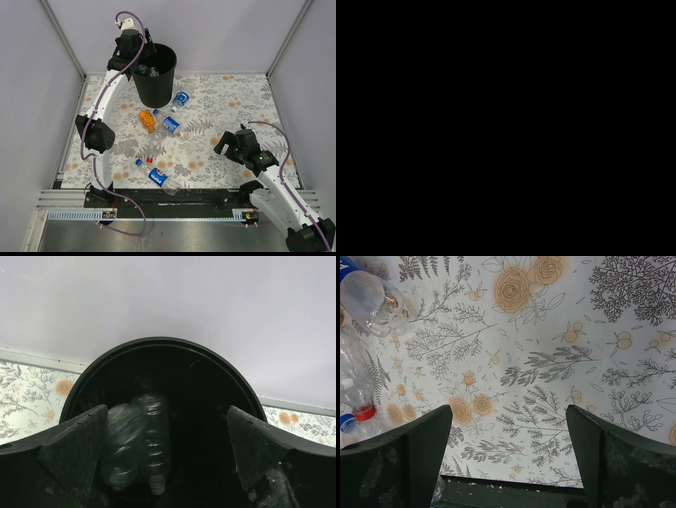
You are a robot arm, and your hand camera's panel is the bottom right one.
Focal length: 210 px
### Determine how far the end effector tips are from the red-capped bottle located at <356, 392>. Roughly is fine.
The straight-line distance between the gripper tips and the red-capped bottle located at <356, 392> is 31 centimeters.

